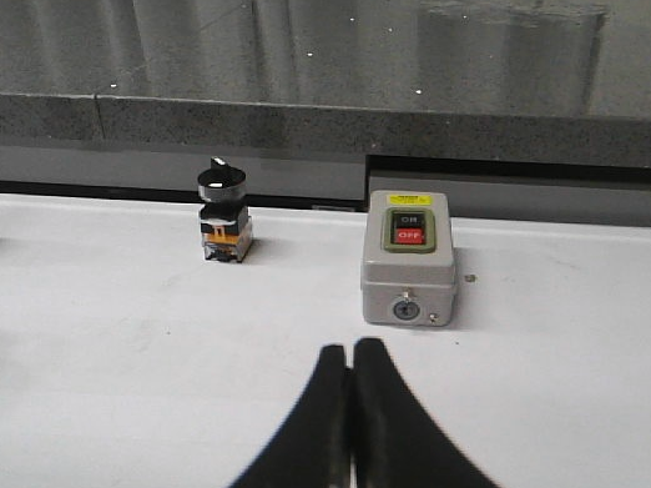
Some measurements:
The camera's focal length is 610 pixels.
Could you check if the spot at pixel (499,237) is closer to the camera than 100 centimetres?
yep
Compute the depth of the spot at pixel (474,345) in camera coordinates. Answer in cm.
38.0 centimetres
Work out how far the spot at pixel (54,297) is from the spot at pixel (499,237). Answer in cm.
33.2 centimetres
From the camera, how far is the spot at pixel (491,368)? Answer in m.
0.361 metres
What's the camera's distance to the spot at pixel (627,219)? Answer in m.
0.504 metres
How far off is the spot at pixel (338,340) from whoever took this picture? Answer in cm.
38.7 centimetres
